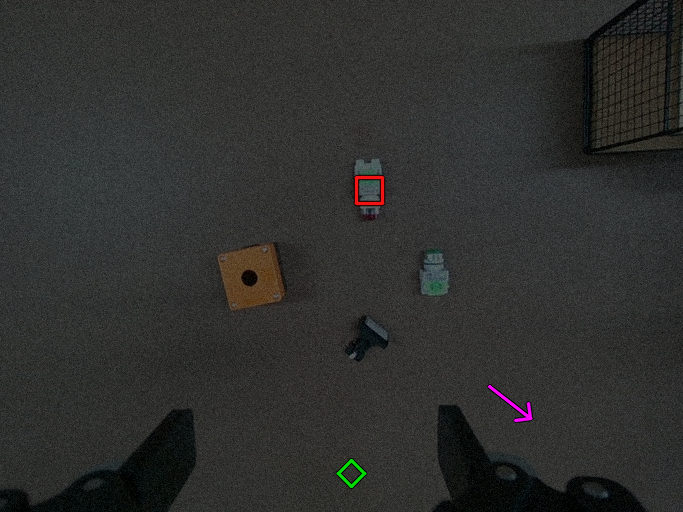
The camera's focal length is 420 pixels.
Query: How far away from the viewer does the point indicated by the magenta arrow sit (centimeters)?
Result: approximately 64.0 cm
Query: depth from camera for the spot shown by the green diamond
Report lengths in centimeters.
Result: approximately 65.3 cm
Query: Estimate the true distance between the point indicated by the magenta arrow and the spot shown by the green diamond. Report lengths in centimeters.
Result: approximately 29.4 cm
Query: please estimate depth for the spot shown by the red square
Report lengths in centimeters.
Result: approximately 56.8 cm
